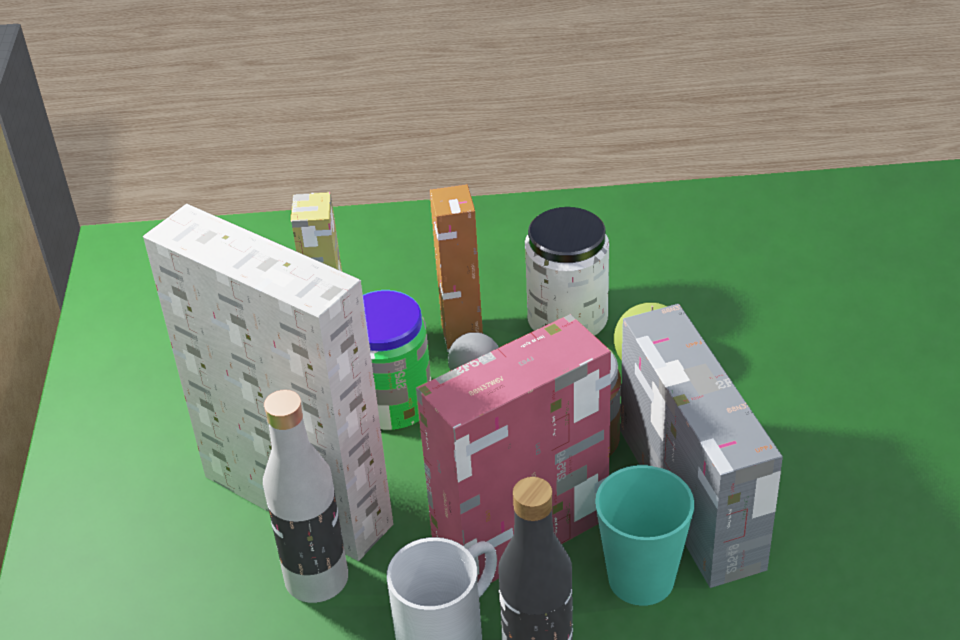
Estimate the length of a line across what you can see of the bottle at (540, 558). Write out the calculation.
Physical span ≈ 5.6 cm
Opposite edges: (500, 559), (569, 558)
Span in the image = sqrt((569 - 500)^2 + (559 - 558)^2) = 69 px
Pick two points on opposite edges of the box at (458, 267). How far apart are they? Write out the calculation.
Physical span ≈ 4.3 cm
Opposite edges: (437, 269), (478, 266)
Span in the image = sqrt((478 - 437)^2 + (269 - 266)^2) = 41 px
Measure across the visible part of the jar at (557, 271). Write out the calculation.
Physical span ≈ 8.7 cm
Opposite edges: (526, 271), (608, 271)
Span in the image = 608 - 526 = 82 px
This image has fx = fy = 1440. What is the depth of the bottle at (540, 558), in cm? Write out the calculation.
Distance = focal length * physical span / span in the image = 1440 * 5.6 / 69 = 116.9 cm
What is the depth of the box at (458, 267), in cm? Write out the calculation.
Distance = focal length * physical span / span in the image = 1440 * 4.3 / 41 = 151.0 cm
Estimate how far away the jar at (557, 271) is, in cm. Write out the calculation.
Distance = focal length * physical span / span in the image = 1440 * 8.7 / 82 = 152.8 cm
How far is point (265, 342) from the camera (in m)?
1.233
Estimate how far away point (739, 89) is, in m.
3.235
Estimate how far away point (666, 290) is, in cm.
163.8
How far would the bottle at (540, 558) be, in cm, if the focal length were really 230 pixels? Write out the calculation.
Distance = focal length * physical span / span in the image = 230 * 5.6 / 69 = 18.7 cm
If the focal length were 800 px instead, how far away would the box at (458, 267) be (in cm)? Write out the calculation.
Distance = focal length * physical span / span in the image = 800 * 4.3 / 41 = 83.9 cm
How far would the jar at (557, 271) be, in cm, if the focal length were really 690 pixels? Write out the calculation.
Distance = focal length * physical span / span in the image = 690 * 8.7 / 82 = 73.2 cm
